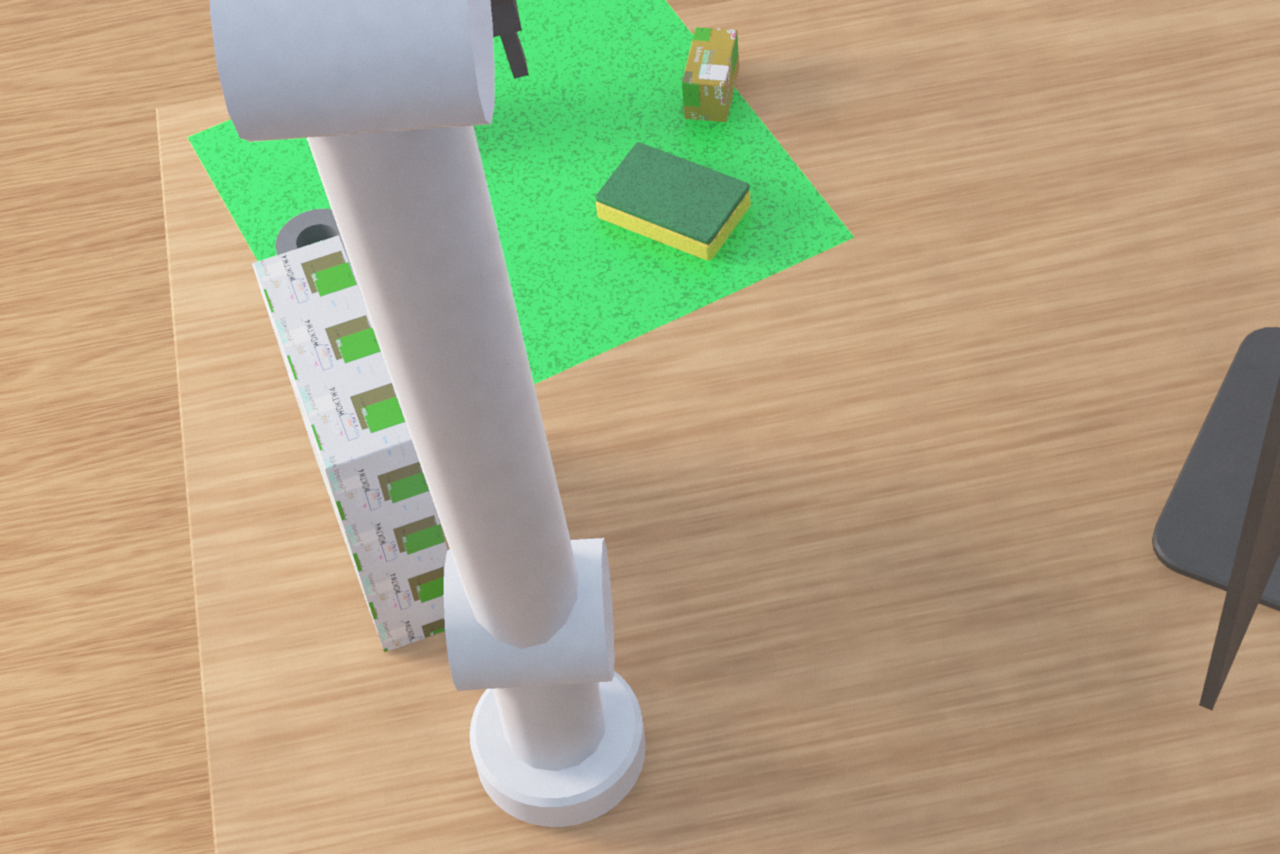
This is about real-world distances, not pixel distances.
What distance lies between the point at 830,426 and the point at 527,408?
1.803ft

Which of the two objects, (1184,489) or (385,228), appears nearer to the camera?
(385,228)

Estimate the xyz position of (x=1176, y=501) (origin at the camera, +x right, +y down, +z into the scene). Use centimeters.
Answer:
(35.7, 5.0, 151.9)

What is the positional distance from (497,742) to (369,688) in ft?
0.381

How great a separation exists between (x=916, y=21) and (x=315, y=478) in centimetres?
61.6

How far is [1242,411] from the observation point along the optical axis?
5.112ft

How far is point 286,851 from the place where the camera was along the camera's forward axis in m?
1.427

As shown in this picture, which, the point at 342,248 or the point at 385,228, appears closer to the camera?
the point at 385,228

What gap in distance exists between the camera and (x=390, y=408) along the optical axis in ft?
4.466

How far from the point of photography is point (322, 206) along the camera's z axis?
68.88 inches

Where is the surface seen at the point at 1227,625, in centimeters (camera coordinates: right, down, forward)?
(31.8, 10.7, 123.3)

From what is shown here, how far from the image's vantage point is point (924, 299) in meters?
1.650

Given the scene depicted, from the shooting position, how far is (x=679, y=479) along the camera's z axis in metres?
1.573

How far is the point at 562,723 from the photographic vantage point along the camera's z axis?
1363 mm

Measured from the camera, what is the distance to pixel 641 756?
143.1 centimetres

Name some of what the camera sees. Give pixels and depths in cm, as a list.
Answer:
- sponge (673,200): 169.2 cm

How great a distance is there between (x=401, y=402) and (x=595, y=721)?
0.401 metres

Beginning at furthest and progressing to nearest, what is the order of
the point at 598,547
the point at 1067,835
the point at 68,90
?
the point at 68,90, the point at 1067,835, the point at 598,547
